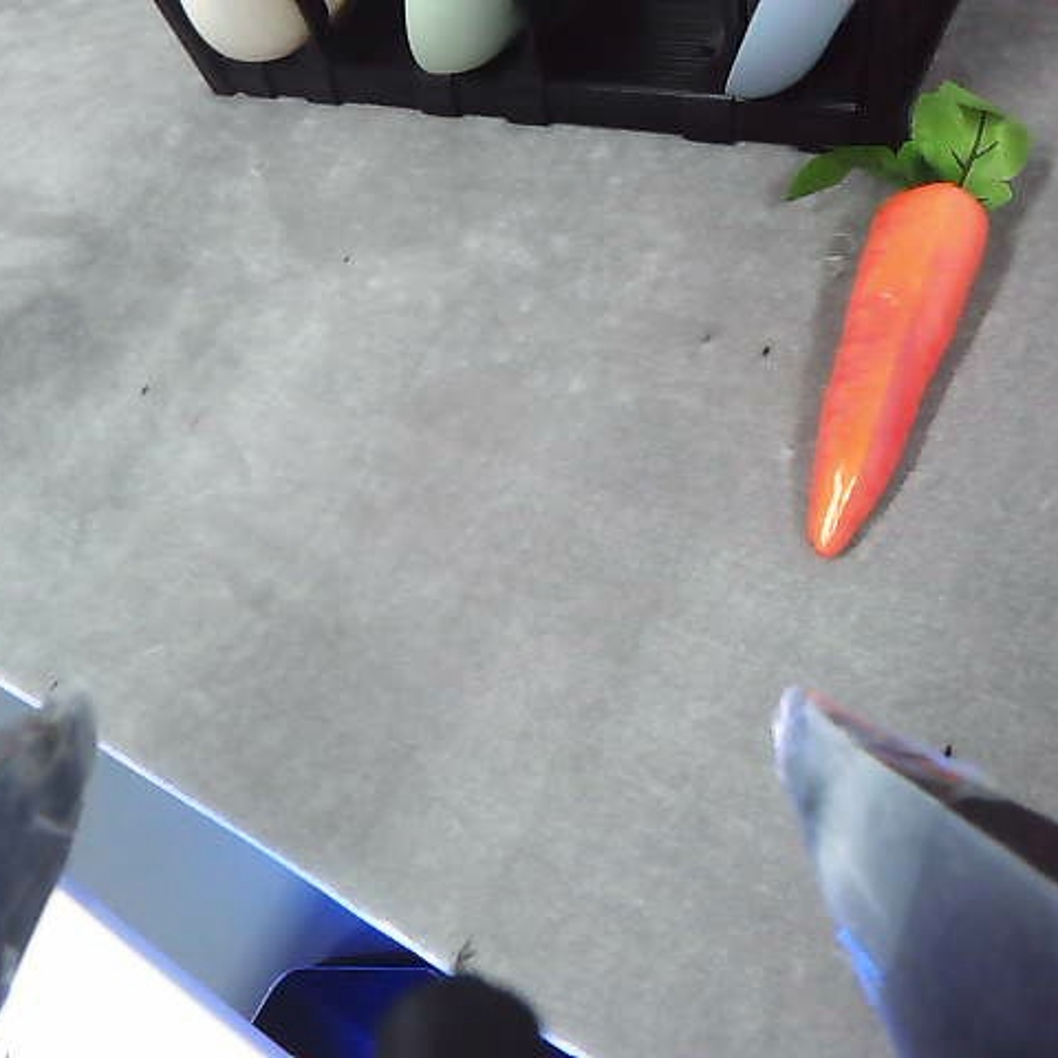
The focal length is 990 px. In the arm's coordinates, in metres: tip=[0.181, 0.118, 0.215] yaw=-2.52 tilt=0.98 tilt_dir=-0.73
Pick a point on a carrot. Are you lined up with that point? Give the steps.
Carrot: at (920, 263)
Going straight down, the gripper lands at: (648, 969)
Gap right in the picture ≈ 0.121 m
Gap up in the picture ≈ 0.211 m
Picture right, in the arm's axes = (cos(yaw), sin(yaw)) = (cos(-2.52), sin(-2.52)) = (-0.813, -0.582)
Picture up, in the arm's axes = (-sin(yaw), cos(yaw)) = (0.582, -0.813)
Move = gap right × picture right + gap up × picture up = 0.121 × (-0.813, -0.582) + 0.211 × (0.582, -0.813) = (0.024, -0.242) m
New position = tip + move = (0.181, 0.118) + (0.024, -0.242) = (0.205, -0.124) m
Length of the move = √(0.024² + (-0.242)²) = 0.243 m
Lined up (within 0.02 m)? 0.243 ≥ 0.02, so no
